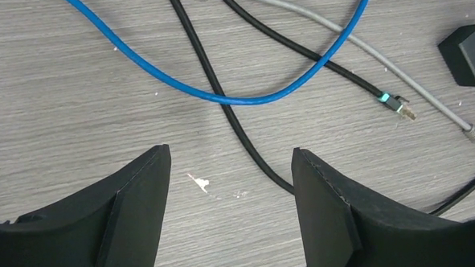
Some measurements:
<question>How far across, left or right, is the black power adapter located at column 469, row 53 from the jaws?
(A) 21.6cm to the right
(B) 21.6cm to the left</question>
<answer>A</answer>
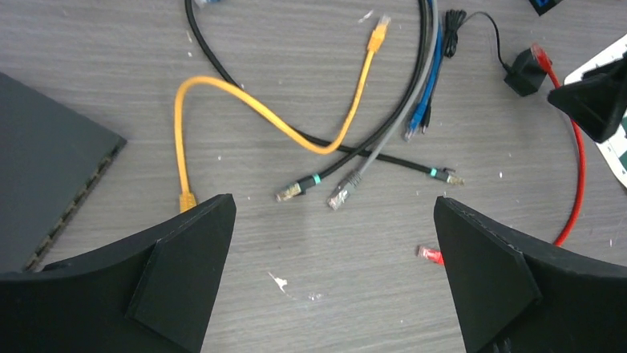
<question>How far across, left or right, is the small power adapter located at column 525, row 78 from the jaws?
(A) 22.5cm to the left
(B) 22.5cm to the right</question>
<answer>B</answer>
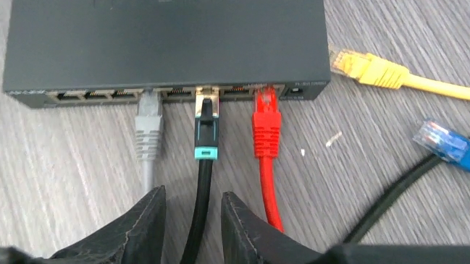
<question>How far across, left or right, is the black TP-Link switch located at column 107, row 42 from the jaws?
(A) 4.0cm to the left
(B) 4.0cm to the right</question>
<answer>A</answer>
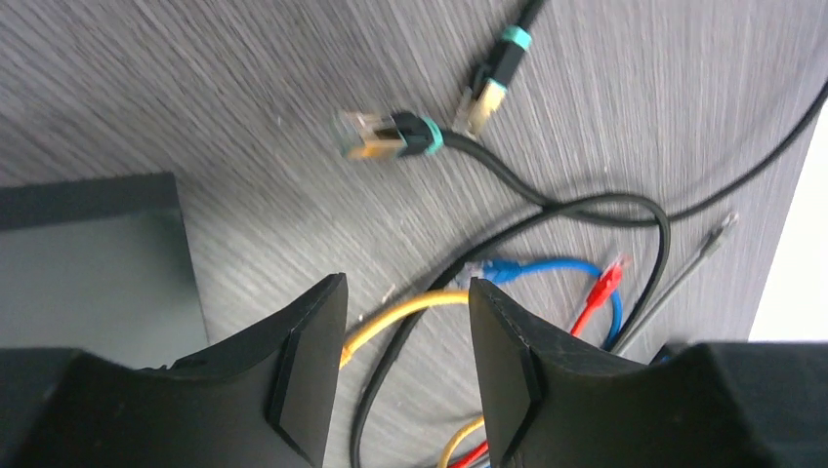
<question>How far across, left or right, is the red plug located at column 607, row 283 from the jaws?
(A) 13.7cm to the right
(B) 13.7cm to the left</question>
<answer>A</answer>
